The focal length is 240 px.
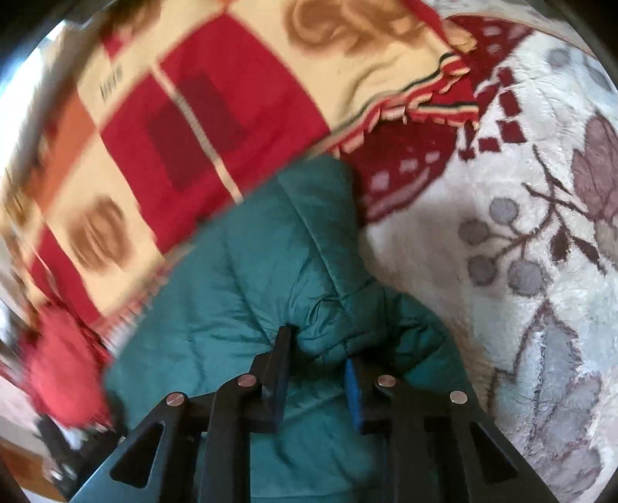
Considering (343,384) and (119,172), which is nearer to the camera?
(343,384)

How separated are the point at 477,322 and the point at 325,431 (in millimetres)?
97

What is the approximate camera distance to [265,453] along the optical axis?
0.11 metres

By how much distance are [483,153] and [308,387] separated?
0.751ft

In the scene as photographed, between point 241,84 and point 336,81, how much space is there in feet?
0.37

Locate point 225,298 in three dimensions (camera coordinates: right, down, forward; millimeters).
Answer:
(-53, 15, 140)

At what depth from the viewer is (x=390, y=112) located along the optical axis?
0.20m

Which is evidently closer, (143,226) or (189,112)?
(189,112)

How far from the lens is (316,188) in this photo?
0.16 meters

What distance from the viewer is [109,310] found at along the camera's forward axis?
351 mm

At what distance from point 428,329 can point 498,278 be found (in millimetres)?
59

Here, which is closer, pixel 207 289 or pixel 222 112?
pixel 207 289

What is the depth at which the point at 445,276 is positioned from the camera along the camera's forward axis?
0.13 m

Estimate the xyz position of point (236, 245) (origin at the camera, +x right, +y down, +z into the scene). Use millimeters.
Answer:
(-51, -20, 158)

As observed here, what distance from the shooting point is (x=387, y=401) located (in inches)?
2.70

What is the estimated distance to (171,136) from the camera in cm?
23.6

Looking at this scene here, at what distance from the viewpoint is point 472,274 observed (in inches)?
4.63
